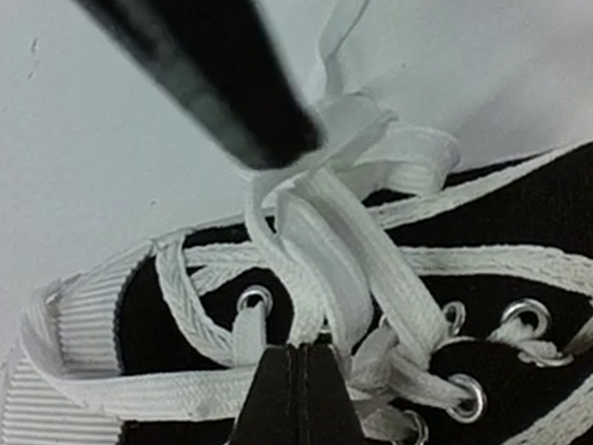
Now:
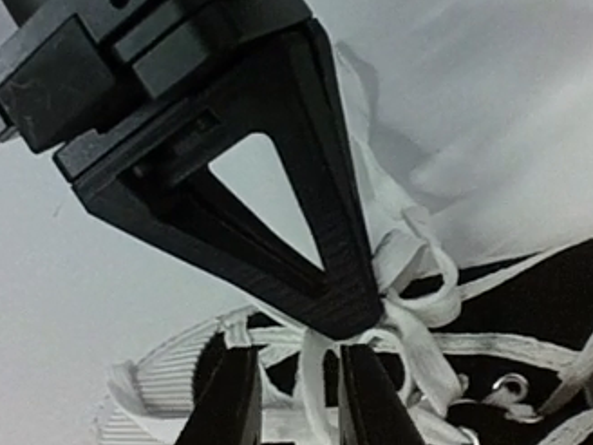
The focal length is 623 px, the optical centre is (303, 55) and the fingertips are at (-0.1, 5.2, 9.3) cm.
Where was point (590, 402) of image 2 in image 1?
out of view
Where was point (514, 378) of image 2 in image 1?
[530, 307]
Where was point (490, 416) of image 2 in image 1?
[499, 359]
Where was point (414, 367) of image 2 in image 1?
[383, 297]
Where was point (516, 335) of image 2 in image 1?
[533, 247]
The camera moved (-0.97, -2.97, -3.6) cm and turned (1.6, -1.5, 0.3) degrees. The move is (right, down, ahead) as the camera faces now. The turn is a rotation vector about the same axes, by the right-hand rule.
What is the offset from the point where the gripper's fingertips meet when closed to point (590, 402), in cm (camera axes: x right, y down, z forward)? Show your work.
In image 1: out of view, so can't triangulate
Estimated depth: about 11.4 cm
Right of the camera: about 6.4 cm
Down from the camera: about 7.7 cm
From the fingertips = (right, down, depth) - fingertips = (6.4, 7.7, 11.4) - (-0.1, 5.2, 9.3) = (6.5, 2.5, 2.1) cm
Would closing now pinch that exact spot? no
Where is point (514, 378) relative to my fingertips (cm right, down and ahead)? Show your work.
In image 1: (530, 307)
Lens distortion: too large to triangulate
Estimated depth: about 12.4 cm
Right of the camera: about 4.8 cm
Down from the camera: about 7.4 cm
From the fingertips = (right, down, depth) - fingertips = (4.8, 7.4, 12.4) - (-0.1, 5.2, 9.3) = (4.9, 2.2, 3.1) cm
Would closing now pinch that exact spot? no
